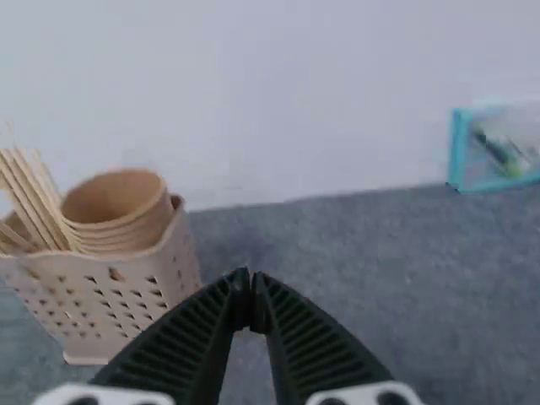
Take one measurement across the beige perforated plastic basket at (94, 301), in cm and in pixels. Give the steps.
True span ~ 14.6 cm
Opposite edges: (35, 315), (197, 261)
Span in pixels = sqrt((197 - 35)**2 + (315 - 261)**2) = 171 px
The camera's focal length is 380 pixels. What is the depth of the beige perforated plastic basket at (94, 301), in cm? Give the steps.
Depth = focal length * true span / span in pixels = 380 * 14.6 / 171 = 32.4 cm
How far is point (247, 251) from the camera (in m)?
0.472
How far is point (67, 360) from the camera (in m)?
0.367
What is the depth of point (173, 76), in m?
0.458
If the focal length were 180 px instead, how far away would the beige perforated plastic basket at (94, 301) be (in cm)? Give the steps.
Depth = focal length * true span / span in pixels = 180 * 14.6 / 171 = 15.4 cm
